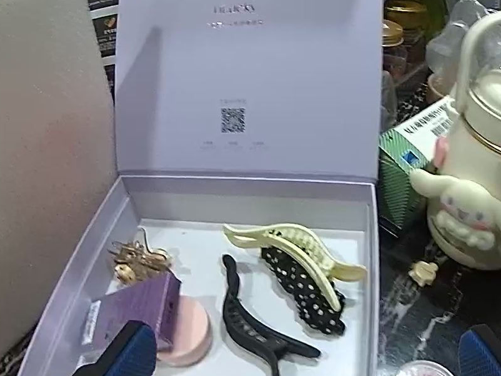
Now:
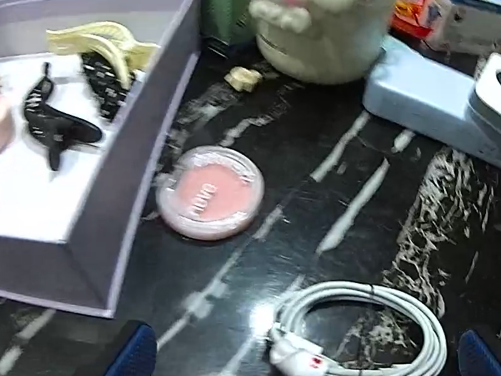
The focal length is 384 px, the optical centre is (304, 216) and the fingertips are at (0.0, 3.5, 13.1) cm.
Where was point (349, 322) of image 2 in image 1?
out of view
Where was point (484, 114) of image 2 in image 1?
out of view
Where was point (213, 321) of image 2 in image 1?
out of view
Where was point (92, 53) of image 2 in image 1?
[279, 252]
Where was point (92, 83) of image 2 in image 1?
[282, 281]
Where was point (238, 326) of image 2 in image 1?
out of view
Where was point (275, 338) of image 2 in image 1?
out of view
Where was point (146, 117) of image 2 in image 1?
[366, 343]
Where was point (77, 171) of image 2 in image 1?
out of view
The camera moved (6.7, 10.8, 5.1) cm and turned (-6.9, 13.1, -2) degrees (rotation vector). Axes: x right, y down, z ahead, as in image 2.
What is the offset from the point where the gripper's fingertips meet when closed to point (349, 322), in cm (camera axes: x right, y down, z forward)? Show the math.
In image 1: out of view, so can't triangulate
Depth ≈ 17.1 cm
Right of the camera ≈ 2.1 cm
Down from the camera ≈ 4.9 cm
Offset = (right, down, depth) - fingertips = (2.1, 4.9, 17.1) - (0.0, 3.5, 13.1) = (2.1, 1.4, 4.0) cm
Would the fingertips close on that exact spot? no
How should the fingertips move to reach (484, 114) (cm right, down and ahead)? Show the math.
In image 1: out of view, so can't triangulate
Depth ≈ 22.2 cm
Right of the camera ≈ 11.6 cm
Down from the camera ≈ -6.6 cm
Offset = (right, down, depth) - fingertips = (11.6, -6.6, 22.2) - (0.0, 3.5, 13.1) = (11.6, -10.1, 9.1) cm
Would the fingertips close on that exact spot? no
